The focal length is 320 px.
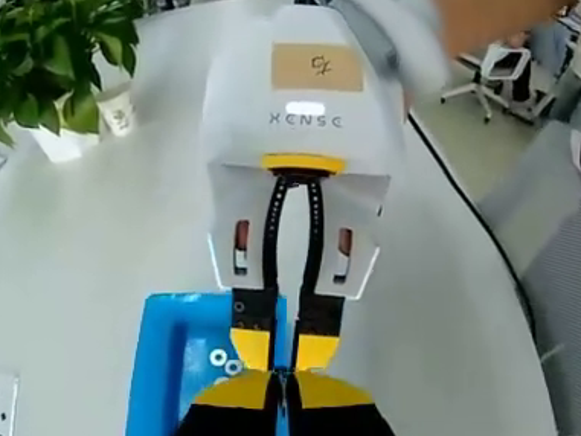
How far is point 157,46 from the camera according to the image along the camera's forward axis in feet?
2.827

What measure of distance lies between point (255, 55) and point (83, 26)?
0.438 m

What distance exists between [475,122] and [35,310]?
223.7 cm

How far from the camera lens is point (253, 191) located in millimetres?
149

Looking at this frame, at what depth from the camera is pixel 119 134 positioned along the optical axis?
20.17 inches

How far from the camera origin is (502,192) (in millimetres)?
342

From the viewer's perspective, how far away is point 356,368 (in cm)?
25.9

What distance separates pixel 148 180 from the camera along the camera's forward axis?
430 millimetres

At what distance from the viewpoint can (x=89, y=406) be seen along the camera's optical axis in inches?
8.96

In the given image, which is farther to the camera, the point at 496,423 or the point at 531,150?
the point at 531,150

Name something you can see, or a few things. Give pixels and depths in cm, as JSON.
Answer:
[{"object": "container", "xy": [168, 378], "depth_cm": 24.8}]

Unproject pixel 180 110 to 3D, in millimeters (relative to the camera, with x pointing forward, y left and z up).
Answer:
(554, 203, 202)

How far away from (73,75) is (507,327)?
0.560 metres

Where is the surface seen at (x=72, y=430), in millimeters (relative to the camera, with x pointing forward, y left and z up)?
(207, 211, -206)

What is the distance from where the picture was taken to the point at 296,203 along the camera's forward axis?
0.387m

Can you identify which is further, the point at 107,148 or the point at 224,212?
the point at 107,148

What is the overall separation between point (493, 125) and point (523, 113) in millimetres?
339

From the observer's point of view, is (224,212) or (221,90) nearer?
(221,90)
